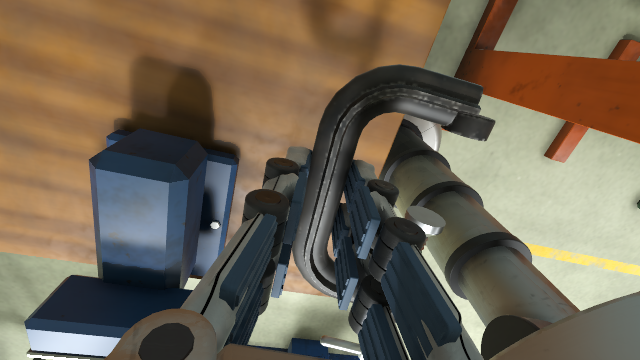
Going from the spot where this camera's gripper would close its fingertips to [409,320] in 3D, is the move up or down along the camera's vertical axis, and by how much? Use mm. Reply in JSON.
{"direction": "down", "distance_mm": 24}

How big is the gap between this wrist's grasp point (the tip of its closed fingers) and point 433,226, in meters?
0.060

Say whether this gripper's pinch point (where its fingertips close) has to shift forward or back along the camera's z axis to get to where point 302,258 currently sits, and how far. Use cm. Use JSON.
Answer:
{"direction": "forward", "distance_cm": 2.5}

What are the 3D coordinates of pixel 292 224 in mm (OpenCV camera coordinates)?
(-10, 16, 103)

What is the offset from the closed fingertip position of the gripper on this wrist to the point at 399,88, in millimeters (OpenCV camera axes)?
(34, -55, -22)

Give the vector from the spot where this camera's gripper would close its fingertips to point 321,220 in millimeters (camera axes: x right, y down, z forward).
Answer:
(0, 8, 13)

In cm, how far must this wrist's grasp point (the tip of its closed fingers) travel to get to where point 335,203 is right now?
1.2

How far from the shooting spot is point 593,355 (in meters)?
0.171

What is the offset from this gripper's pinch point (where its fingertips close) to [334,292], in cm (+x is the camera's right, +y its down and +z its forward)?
(0.8, 5.4, 2.6)

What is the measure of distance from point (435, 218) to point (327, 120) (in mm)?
83

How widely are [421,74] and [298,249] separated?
0.115 metres

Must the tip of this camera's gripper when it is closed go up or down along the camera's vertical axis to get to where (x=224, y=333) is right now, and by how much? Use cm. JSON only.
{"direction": "down", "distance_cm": 1.7}

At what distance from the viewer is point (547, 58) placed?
0.758m

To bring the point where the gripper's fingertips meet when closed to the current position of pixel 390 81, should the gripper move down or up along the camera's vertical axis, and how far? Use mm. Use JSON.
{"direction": "up", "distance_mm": 60}

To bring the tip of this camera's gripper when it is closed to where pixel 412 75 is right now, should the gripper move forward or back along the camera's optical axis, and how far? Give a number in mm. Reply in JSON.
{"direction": "back", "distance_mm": 20}

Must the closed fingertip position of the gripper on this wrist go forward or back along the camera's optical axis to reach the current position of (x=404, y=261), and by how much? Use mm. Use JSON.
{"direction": "back", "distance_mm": 62}

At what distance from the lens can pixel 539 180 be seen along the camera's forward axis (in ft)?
4.692

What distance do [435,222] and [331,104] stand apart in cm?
8.5

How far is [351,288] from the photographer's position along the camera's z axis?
0.379 ft

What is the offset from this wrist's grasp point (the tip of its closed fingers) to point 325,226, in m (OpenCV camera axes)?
(0.002, 0.012, 0.015)
